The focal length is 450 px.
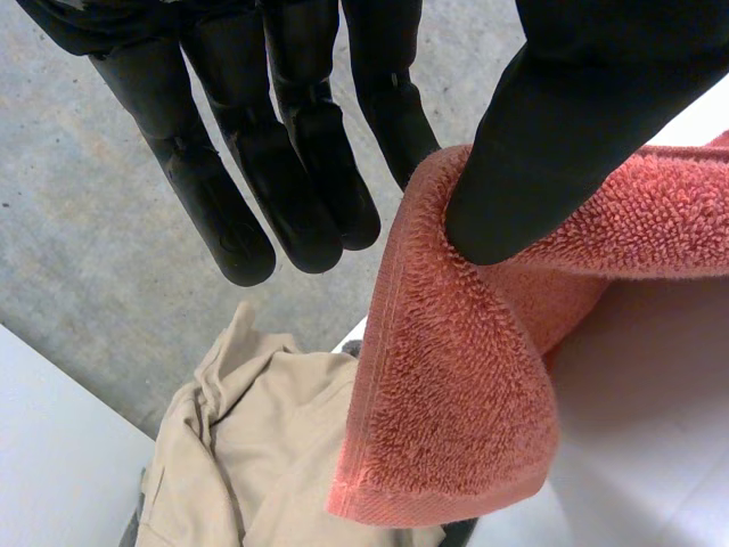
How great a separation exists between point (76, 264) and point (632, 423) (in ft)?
2.202

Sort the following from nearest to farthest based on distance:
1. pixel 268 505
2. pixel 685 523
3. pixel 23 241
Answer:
pixel 685 523, pixel 268 505, pixel 23 241

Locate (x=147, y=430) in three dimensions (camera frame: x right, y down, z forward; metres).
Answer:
(-0.327, 0.229, 0.666)

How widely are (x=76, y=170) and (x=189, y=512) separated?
51.1 cm

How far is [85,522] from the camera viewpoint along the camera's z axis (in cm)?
45.9

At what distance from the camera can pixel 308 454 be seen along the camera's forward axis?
30.4 cm

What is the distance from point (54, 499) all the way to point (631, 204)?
0.575 m

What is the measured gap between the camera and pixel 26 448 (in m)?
0.480

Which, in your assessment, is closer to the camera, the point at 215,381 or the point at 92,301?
the point at 215,381

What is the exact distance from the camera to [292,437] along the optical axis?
0.352m

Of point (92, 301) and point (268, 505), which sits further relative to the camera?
point (92, 301)

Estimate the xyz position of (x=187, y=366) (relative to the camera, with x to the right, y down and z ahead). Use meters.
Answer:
(-0.268, 0.134, 0.671)

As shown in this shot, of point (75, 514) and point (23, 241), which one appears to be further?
point (23, 241)

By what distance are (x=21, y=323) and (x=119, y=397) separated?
6.47 inches

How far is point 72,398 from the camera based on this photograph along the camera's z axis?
1.923 ft

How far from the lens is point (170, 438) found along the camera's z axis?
350 millimetres

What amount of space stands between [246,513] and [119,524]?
29.0cm

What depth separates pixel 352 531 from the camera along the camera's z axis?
245mm

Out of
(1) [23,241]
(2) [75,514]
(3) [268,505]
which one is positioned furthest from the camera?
(1) [23,241]

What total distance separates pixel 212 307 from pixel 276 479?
15.93 inches

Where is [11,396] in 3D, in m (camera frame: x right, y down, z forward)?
(-0.412, 0.138, 0.517)

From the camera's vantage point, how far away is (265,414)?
38.5cm

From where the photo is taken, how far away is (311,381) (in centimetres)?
40.3
